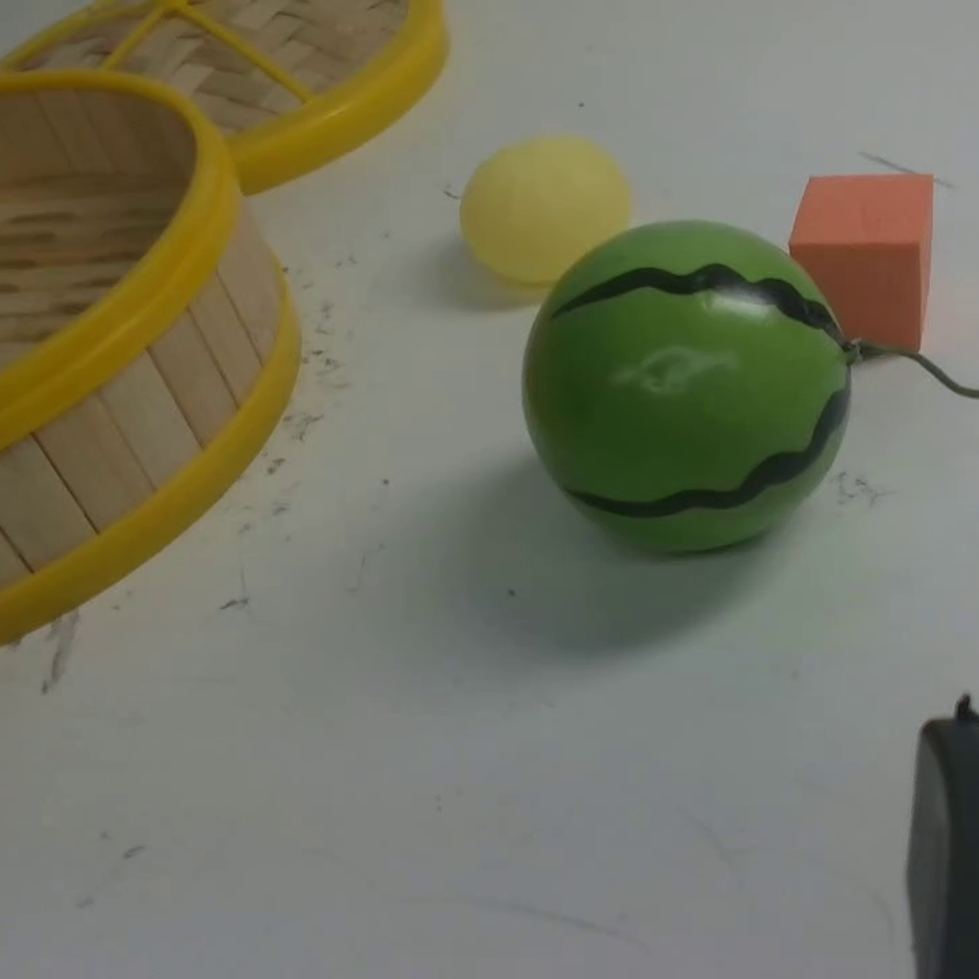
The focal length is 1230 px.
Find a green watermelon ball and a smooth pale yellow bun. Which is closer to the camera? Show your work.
Green watermelon ball: pixel (690, 351), depth ≈ 25.5 cm
Smooth pale yellow bun: pixel (545, 208), depth ≈ 37.9 cm
Depths: 25.5 < 37.9
Answer: green watermelon ball
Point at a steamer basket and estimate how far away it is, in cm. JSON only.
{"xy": [14, 412], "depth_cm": 29.5}
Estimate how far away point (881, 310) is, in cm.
33.9
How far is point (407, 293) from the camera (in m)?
0.412
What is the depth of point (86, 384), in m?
0.305
